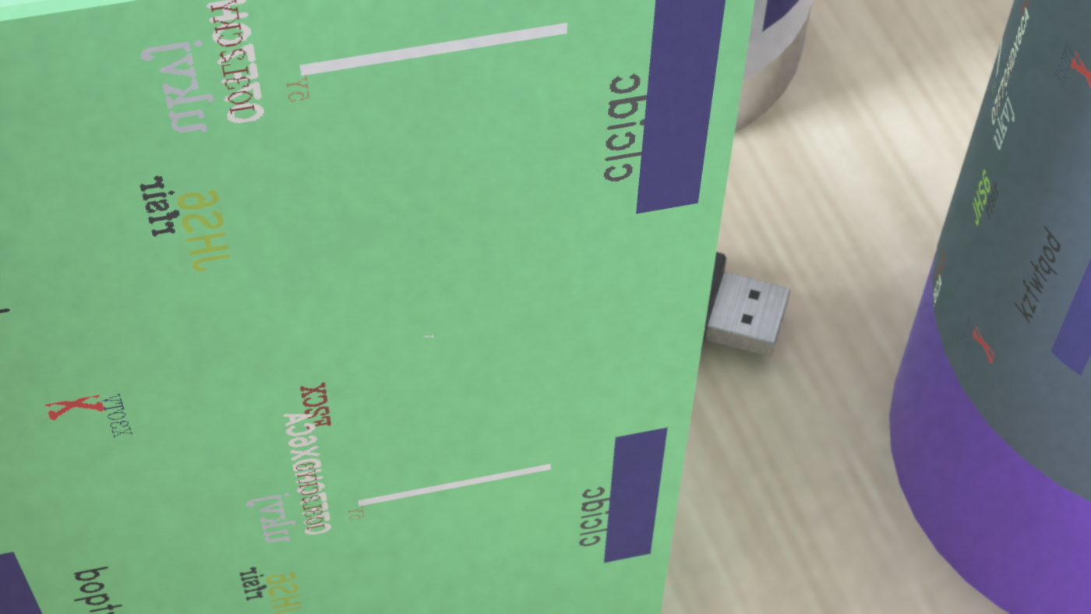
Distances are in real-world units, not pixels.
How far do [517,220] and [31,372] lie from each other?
5.4 centimetres

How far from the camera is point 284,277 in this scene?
0.199m

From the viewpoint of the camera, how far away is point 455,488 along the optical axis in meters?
0.244

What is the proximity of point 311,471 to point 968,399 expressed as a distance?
0.333ft

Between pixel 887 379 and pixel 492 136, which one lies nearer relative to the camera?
pixel 492 136

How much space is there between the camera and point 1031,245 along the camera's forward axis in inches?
9.69

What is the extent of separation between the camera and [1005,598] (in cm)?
30.0

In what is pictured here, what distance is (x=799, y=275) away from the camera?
0.339 m

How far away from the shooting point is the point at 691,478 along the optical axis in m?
0.315

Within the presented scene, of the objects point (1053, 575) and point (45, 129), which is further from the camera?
point (1053, 575)

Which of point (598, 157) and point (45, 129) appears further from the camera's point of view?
point (598, 157)

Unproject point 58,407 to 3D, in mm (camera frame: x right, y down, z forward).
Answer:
(-53, 11, 209)

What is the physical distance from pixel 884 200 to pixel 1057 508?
0.089m

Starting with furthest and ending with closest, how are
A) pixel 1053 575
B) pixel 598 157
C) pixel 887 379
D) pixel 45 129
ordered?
pixel 887 379 > pixel 1053 575 > pixel 598 157 > pixel 45 129

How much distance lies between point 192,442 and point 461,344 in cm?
3.3

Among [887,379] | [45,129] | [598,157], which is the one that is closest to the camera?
[45,129]

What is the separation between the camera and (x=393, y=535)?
0.250 metres

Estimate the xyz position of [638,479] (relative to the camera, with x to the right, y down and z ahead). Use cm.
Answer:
(1.2, 2.3, 25.3)

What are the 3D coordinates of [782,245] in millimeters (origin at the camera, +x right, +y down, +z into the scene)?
(42, -11, 343)

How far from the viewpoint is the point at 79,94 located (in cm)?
17.0

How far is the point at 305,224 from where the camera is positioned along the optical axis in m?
0.192
